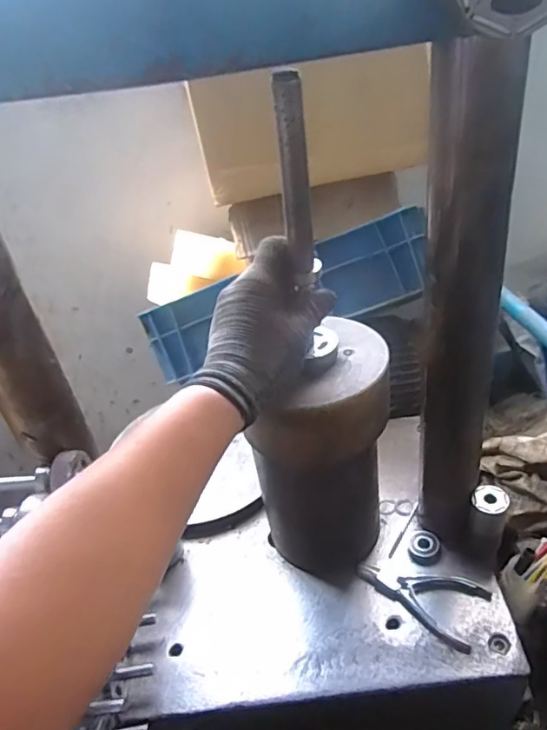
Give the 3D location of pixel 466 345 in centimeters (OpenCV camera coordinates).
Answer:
(17.0, -1.7, 48.1)

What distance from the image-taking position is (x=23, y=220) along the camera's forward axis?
100.7 cm

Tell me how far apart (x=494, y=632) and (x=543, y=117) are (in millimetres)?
908

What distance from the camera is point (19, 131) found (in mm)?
930

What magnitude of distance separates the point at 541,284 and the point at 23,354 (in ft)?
3.34

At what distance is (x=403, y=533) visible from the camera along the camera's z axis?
2.093 ft

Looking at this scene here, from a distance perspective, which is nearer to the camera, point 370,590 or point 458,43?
point 458,43

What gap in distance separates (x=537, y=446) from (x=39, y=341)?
0.65 meters

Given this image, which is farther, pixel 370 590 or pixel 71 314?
pixel 71 314

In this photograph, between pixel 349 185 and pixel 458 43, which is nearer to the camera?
pixel 458 43

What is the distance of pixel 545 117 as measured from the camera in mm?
1014

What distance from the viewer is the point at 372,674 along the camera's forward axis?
0.51m

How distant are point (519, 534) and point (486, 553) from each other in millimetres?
182

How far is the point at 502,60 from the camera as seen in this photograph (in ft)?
1.21

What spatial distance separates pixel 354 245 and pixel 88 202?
1.732ft

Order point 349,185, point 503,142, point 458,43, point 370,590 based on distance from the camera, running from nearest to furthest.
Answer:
1. point 458,43
2. point 503,142
3. point 370,590
4. point 349,185

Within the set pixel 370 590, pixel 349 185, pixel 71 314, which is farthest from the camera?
pixel 71 314

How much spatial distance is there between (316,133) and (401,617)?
60.2 cm

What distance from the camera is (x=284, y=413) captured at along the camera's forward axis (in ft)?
1.53

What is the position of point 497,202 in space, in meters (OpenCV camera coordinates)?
(0.172, -0.123, 0.424)

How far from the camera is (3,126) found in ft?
3.00

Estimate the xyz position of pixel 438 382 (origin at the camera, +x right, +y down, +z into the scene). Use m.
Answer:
(0.156, 0.017, 0.515)

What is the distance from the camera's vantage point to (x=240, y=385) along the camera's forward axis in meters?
0.40
